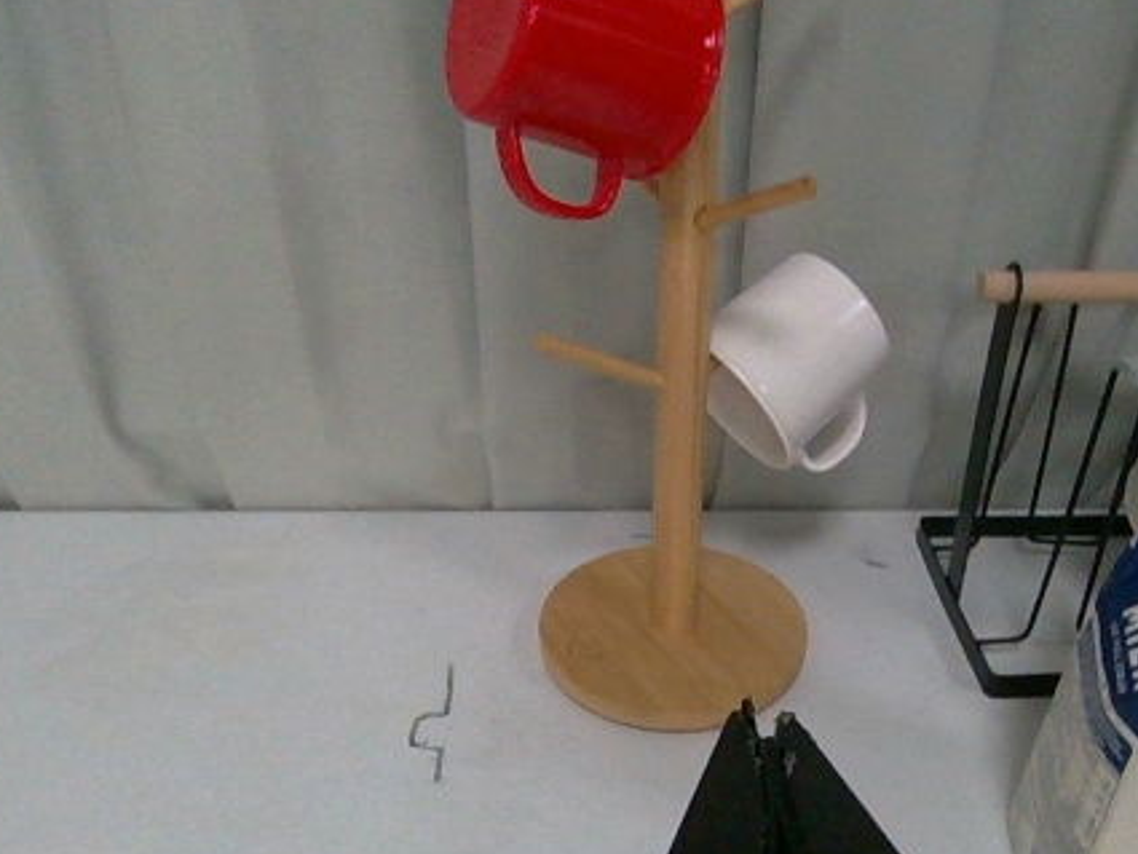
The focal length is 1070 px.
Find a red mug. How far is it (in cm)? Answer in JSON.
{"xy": [582, 49], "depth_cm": 32.6}
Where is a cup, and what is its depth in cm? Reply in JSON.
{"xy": [796, 344], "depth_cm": 43.7}
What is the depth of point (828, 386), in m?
0.446
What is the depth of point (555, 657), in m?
0.485
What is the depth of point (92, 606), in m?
0.531
